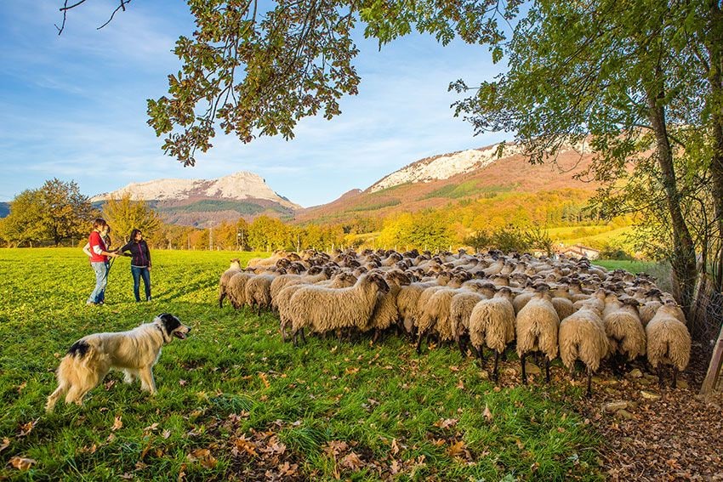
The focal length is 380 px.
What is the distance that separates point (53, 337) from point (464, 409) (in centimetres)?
804

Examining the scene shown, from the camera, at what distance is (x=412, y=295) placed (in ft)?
28.3

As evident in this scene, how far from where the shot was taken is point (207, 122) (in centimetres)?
415

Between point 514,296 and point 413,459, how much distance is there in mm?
4854

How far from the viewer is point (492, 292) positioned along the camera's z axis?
8.02m

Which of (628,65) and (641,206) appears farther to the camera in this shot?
(641,206)

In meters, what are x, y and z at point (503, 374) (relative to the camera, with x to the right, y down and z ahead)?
(2.69, 2.52, 7.15)

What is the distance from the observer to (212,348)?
23.2ft

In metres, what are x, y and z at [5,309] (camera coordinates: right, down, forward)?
(-9.75, 1.86, 10.36)

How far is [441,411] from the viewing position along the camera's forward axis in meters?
5.45

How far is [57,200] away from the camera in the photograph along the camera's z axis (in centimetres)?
6162

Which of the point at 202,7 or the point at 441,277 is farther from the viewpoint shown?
the point at 441,277

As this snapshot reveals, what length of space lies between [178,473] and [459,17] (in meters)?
6.97

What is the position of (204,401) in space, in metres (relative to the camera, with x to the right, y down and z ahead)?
(-2.09, 2.14, 5.04)

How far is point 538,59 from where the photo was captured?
784 centimetres

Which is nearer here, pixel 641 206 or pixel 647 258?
pixel 641 206

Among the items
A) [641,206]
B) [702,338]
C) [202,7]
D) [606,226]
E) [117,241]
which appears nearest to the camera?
[202,7]

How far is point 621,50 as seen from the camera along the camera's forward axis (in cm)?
562

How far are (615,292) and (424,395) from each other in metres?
5.84

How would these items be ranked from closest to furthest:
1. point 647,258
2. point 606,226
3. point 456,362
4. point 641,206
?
1. point 456,362
2. point 641,206
3. point 647,258
4. point 606,226

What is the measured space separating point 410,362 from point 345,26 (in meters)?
5.96

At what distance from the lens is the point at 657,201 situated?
9461 millimetres

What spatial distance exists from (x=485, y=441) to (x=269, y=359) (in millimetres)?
3899
